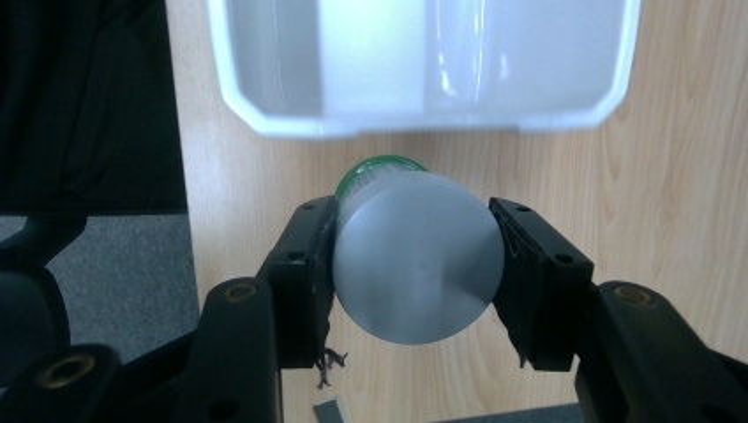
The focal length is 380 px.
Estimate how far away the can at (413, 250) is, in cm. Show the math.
Actual size: about 4.0 cm
Opposite edges: (333, 247), (504, 255)
Size in the image = sqrt((504 - 333)^2 + (255 - 247)^2) = 171 px
Depth = focal length * actual size / size in the image = 380 * 4.0 / 171 = 8.9 cm
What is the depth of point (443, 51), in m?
0.275
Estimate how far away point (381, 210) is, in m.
0.085
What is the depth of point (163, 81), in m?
0.282
